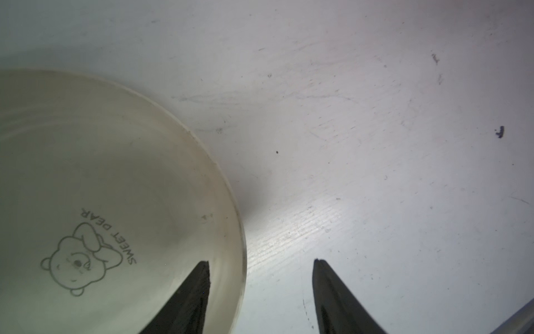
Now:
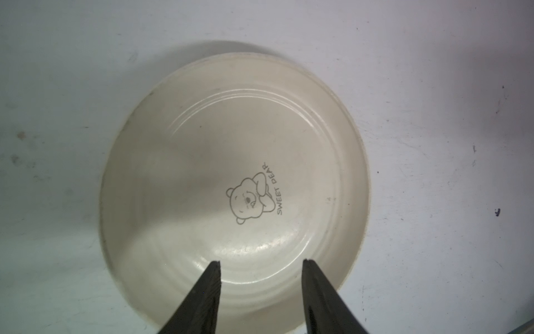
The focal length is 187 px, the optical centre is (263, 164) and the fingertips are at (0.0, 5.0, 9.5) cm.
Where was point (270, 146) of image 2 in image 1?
[83, 184]
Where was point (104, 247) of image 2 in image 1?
out of view
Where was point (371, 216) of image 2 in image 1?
[285, 213]
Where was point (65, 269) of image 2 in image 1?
out of view
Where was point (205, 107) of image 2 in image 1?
out of view
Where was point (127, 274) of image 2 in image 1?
out of view
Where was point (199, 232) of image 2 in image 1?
[23, 325]
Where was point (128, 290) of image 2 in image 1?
out of view
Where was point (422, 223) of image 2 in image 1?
[374, 191]
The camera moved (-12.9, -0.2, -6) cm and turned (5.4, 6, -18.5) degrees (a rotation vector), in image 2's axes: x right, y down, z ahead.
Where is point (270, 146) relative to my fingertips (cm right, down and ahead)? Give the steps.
Match in image 1: (83, 184)
Lens distortion: small
Corrected for the turn = (83, 184) rotated by (-5.4, -6, 18.5) degrees = (42, 136)
Parallax in x = 42 - 270 = -228 px
Pixels from centre = 42 - 263 = -221 px
Depth = (focal length * move right - pixels from centre * move ahead) / parallax = (187 * (-12.9) - (-221) * (-6)) / (-228) = (-2412.3 - 1326) / (-228) = -3738.3 / (-228) = 16.4 cm
Right of the camera = (x - centre x) * depth / focal length = (270 - 263) * 16.4 / 187 = 0.6 cm
Down from the camera = (y - centre y) * depth / focal length = (146 - 164) * 16.4 / 187 = -1.6 cm
From the fingertips = (right, down, depth) - fingertips = (0.6, -1.6, 16.4) - (0.0, 5.0, 9.5) = (0.6, -6.6, 6.9) cm
Would the fingertips close on that exact spot? no
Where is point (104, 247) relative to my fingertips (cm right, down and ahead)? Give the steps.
Match in image 1: out of view, so can't triangulate
Depth by eye: about 12.3 cm
Right of the camera: about -10.5 cm
Down from the camera: about 5.1 cm
From the fingertips = (right, down, depth) - fingertips = (-10.5, 5.1, 12.3) - (0.0, 5.0, 9.5) = (-10.5, 0.1, 2.8) cm
Would the fingertips close on that exact spot? no
